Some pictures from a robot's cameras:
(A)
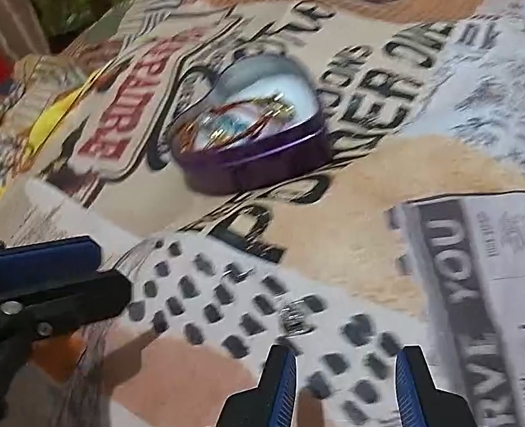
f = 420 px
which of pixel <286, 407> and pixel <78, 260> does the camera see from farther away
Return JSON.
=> {"result": "pixel <78, 260>"}
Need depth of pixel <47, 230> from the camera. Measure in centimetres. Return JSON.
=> {"result_cm": 26.6}
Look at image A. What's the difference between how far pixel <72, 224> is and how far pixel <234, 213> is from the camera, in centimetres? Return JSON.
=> {"result_cm": 5.9}
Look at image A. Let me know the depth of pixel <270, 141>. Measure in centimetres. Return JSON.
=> {"result_cm": 22.8}
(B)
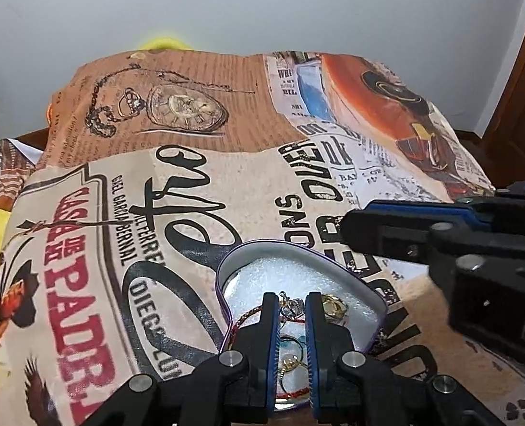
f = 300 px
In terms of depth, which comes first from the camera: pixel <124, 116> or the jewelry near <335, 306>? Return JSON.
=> {"result": "jewelry near <335, 306>"}
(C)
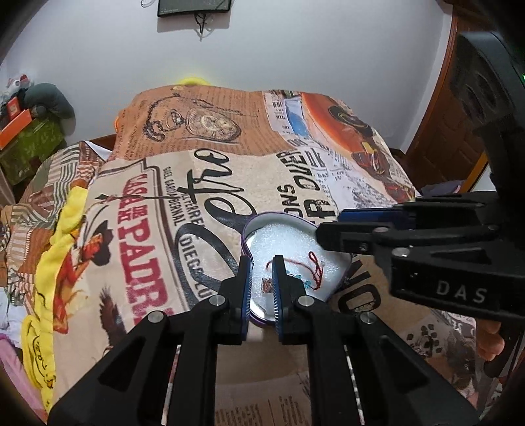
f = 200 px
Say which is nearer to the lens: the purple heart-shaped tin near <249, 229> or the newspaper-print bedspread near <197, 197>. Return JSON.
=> {"result": "purple heart-shaped tin"}
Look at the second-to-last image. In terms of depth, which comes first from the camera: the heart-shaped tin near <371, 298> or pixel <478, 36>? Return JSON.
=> {"result": "heart-shaped tin near <371, 298>"}
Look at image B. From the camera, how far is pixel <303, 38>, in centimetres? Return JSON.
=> {"result_cm": 116.4}
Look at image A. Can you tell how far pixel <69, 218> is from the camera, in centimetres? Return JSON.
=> {"result_cm": 27.3}
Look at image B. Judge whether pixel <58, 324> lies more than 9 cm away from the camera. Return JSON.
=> {"result": true}
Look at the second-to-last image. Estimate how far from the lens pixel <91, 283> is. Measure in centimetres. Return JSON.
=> {"result_cm": 17.8}
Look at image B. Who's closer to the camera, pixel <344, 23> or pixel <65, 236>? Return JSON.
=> {"result": "pixel <65, 236>"}
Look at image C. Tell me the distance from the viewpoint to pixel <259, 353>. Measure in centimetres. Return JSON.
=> {"result_cm": 13.7}
